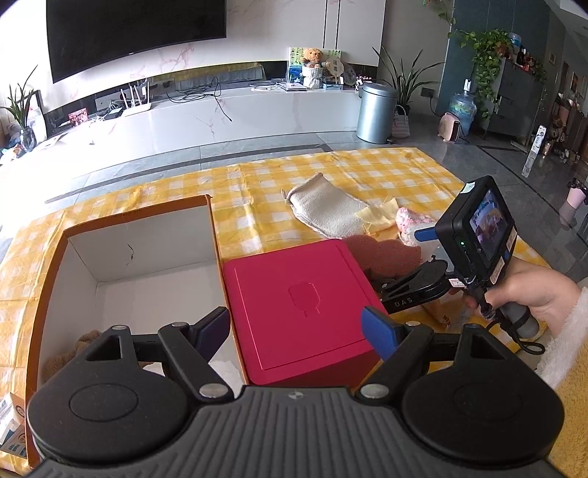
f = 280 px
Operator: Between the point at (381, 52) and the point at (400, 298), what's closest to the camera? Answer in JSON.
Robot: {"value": "point at (400, 298)"}
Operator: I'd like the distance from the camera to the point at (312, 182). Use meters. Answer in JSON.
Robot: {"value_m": 0.50}
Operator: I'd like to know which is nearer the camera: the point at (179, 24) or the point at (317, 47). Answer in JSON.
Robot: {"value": "point at (179, 24)"}
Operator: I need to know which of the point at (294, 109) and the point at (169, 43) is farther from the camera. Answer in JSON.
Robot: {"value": "point at (294, 109)"}
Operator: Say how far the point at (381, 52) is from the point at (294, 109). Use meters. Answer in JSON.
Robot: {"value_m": 0.96}
